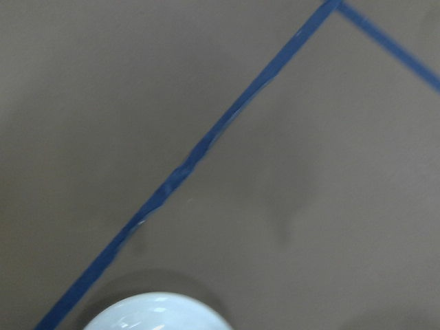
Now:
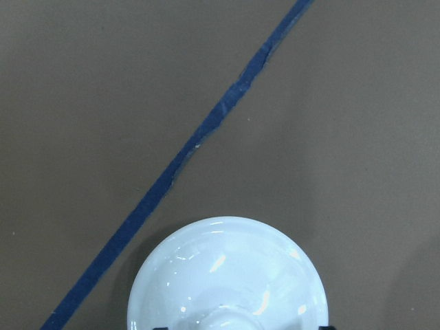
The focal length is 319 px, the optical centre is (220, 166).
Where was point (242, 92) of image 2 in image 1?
[185, 175]
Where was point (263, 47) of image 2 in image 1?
[207, 135]
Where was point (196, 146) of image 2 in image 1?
[140, 222]
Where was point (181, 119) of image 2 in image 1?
[128, 197]
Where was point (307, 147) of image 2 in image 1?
[240, 228]
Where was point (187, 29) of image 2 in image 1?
[140, 115]
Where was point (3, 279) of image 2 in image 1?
out of view
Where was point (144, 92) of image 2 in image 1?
[97, 170]
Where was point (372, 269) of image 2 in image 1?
out of view
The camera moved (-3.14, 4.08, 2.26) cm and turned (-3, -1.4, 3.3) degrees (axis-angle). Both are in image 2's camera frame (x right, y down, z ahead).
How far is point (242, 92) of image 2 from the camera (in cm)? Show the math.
In image 1: (185, 175)
Lens distortion: small
With the camera's turn undone = (185, 175) rotated by (3, 1.4, -3.3) degrees = (193, 160)
Parallax in y = 160 - 92 = 68 px
Pixels from centre = 160 - 166 = -6 px
Depth = (focal length * move down - pixels from centre * move ahead) / parallax = (319 * 4.08 - (-6) * 2.26) / 68 = (1301.52 - (-13.56)) / 68 = 1315.08 / 68 = 19.3 cm
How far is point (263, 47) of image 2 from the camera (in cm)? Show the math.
In image 1: (207, 135)
Lens distortion: small
With the camera's turn undone = (207, 135) rotated by (3, 1.4, -3.3) degrees = (212, 119)
Parallax in y = 119 - 47 = 72 px
Pixels from centre = 119 - 166 = -47 px
Depth = (focal length * move down - pixels from centre * move ahead) / parallax = (319 * 4.08 - (-47) * 2.26) / 72 = (1301.52 - (-106.22)) / 72 = 1407.74 / 72 = 19.6 cm
